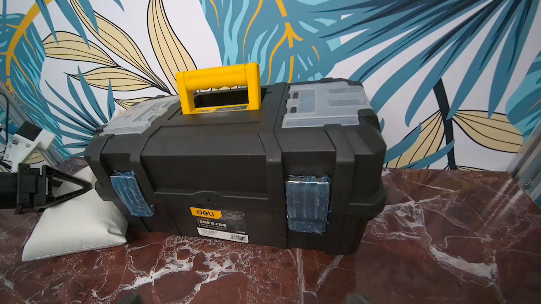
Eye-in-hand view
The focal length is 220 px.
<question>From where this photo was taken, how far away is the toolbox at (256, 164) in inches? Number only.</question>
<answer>9.7</answer>
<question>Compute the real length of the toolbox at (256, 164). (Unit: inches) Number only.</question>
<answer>15.2</answer>
